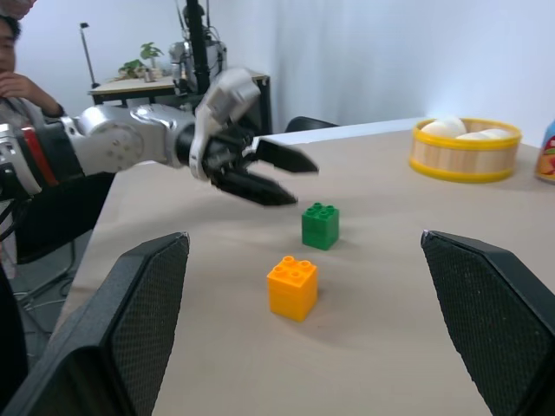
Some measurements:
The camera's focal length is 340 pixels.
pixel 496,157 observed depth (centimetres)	50
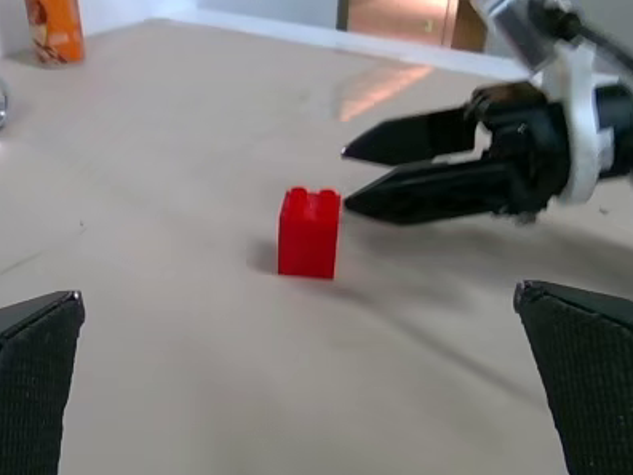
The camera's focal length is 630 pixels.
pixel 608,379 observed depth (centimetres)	8
